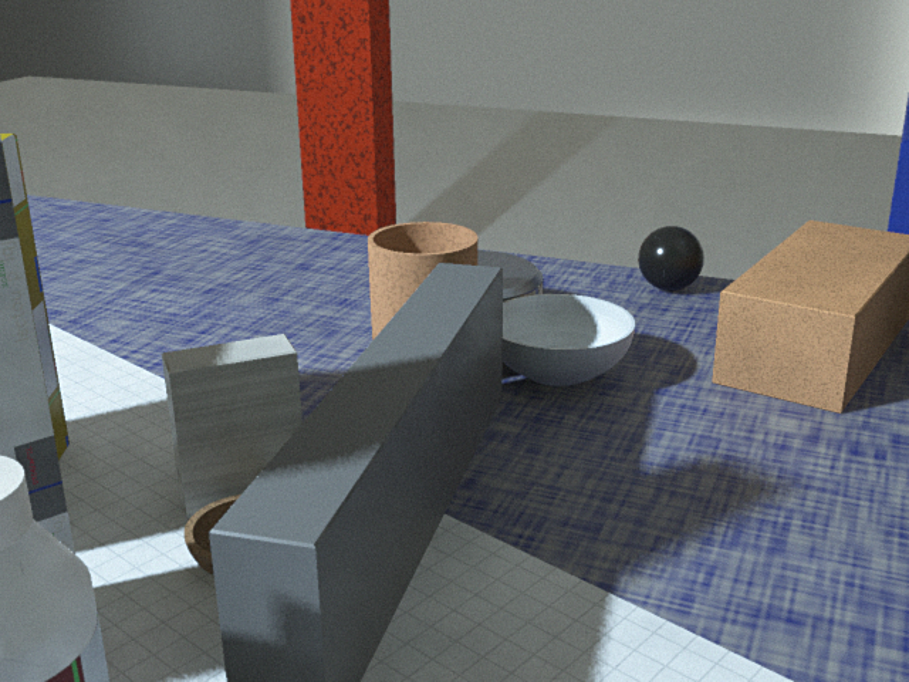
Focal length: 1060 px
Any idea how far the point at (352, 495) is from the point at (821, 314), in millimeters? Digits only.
295
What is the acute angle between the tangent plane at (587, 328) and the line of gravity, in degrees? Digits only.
36
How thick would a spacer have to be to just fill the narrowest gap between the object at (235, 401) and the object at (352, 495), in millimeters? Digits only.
29
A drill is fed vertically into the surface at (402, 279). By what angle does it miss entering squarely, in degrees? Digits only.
90
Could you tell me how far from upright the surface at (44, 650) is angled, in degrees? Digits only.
1
